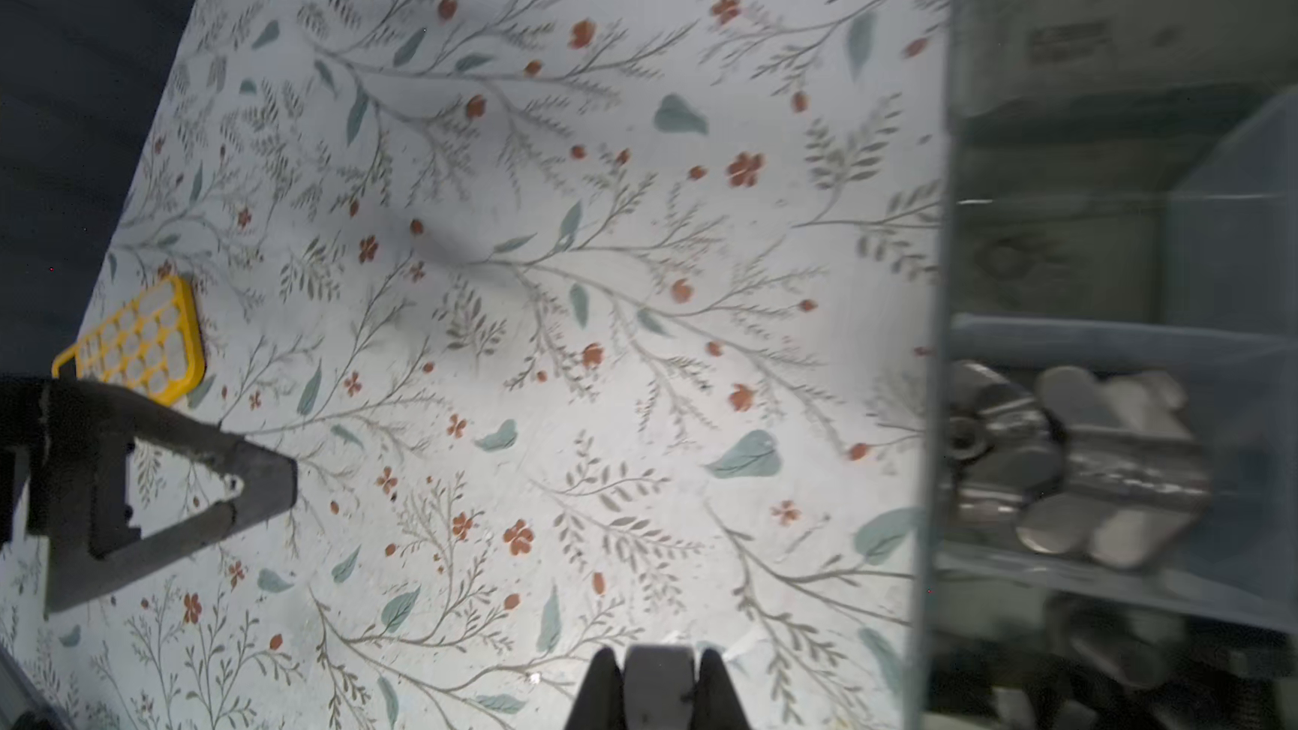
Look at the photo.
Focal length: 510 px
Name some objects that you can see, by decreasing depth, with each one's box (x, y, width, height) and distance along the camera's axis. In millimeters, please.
yellow plastic grid: [53, 275, 152, 130], 360 mm
silver metal part: [951, 361, 99, 82], 165 mm
silver metal part: [957, 441, 105, 83], 157 mm
silver metal part: [1017, 366, 193, 203], 147 mm

